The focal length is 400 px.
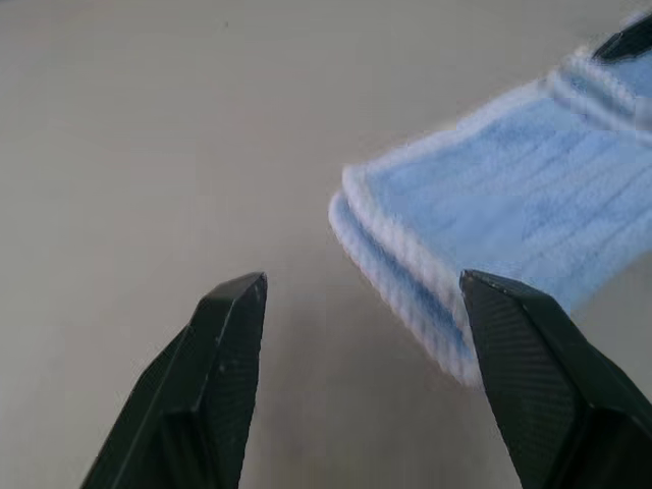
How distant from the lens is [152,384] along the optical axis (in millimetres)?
63

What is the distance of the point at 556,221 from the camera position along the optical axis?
15.8 cm

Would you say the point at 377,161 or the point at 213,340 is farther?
the point at 377,161

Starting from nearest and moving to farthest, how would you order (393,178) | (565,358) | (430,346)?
1. (565,358)
2. (430,346)
3. (393,178)

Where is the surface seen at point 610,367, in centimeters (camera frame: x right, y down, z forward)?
(4.5, 1.9, 6.2)

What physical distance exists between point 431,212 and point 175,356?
0.389 feet

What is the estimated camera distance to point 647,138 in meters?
0.186

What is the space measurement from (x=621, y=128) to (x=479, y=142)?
0.072m

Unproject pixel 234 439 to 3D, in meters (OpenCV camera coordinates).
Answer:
(-0.016, 0.035, 0.072)

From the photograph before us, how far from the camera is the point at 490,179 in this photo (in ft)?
0.573

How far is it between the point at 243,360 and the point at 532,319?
0.054 meters

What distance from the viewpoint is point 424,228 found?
0.496ft

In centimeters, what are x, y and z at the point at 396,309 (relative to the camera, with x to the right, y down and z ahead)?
(2.4, 2.1, 13.6)

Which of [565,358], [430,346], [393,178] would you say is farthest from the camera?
[393,178]

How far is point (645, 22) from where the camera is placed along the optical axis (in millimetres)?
212

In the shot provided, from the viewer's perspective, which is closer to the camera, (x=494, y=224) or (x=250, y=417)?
(x=250, y=417)

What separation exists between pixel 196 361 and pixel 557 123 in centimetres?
21.2

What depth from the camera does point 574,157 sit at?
0.603 ft

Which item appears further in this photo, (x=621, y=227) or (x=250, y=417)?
(x=621, y=227)

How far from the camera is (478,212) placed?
0.160 metres

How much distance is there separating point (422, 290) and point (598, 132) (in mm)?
141

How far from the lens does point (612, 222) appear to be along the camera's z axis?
0.494 ft

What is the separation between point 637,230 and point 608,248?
16 millimetres
